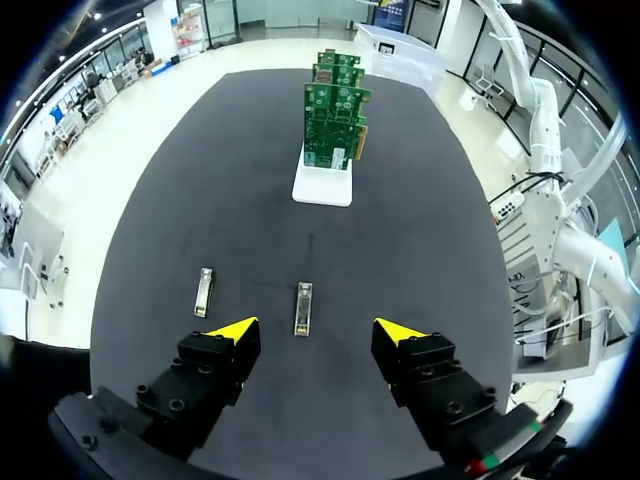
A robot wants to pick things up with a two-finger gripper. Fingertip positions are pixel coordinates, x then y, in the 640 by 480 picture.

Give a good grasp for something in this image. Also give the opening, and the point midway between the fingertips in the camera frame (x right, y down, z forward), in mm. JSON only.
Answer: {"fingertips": [[192, 290], [217, 296]], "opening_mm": 36, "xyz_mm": [-136, 59, 213]}

